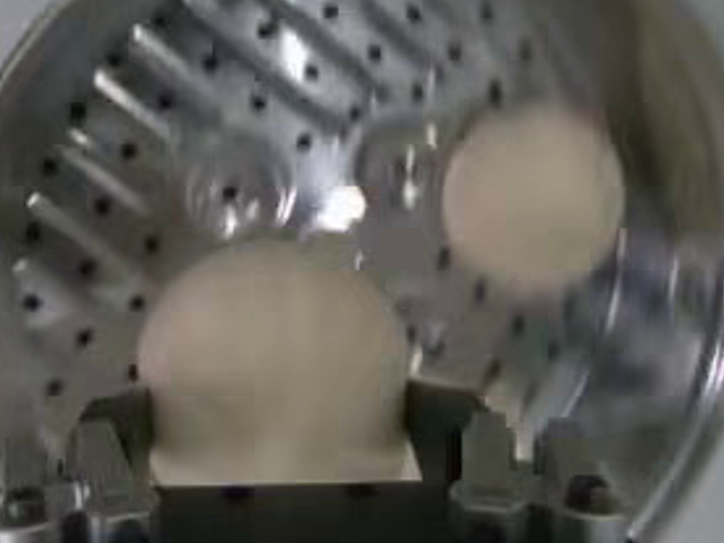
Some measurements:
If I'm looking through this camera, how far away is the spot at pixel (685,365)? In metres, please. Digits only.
0.37
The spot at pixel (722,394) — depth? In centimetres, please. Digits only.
36
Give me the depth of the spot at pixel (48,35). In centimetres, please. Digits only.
27
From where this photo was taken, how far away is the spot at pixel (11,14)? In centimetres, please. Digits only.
43
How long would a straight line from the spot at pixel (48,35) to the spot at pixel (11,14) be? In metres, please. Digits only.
0.19
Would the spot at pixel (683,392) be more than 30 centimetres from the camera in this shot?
yes
